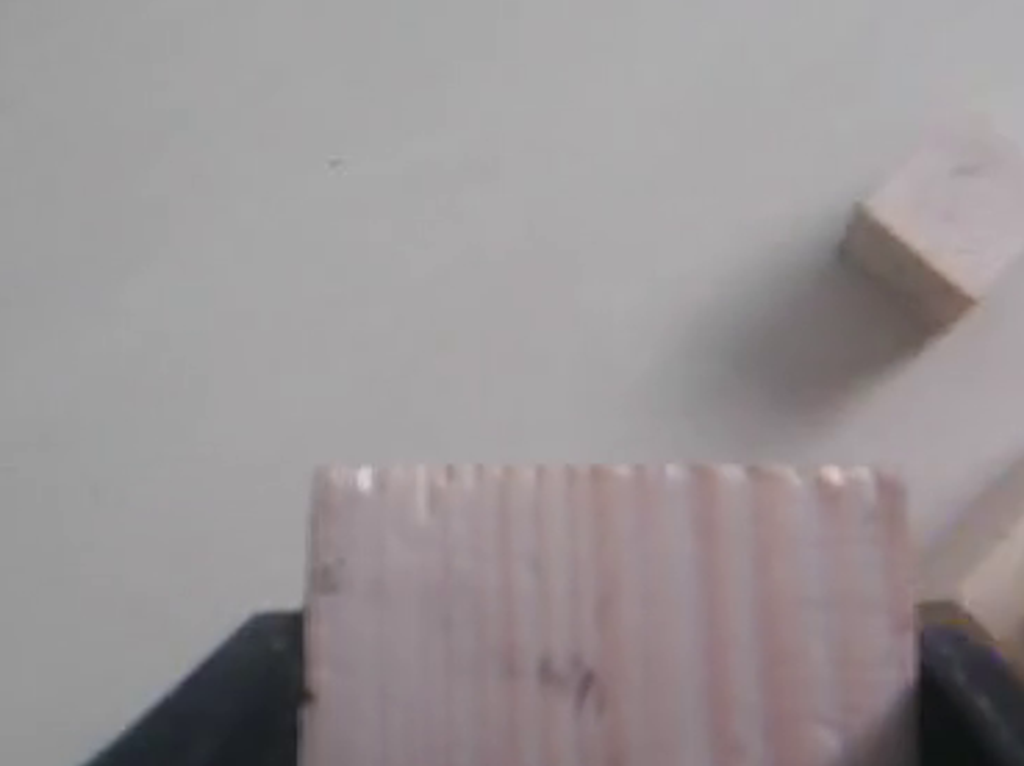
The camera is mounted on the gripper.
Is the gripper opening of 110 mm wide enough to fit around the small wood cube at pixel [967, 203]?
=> yes
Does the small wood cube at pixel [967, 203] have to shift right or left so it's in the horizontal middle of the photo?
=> left
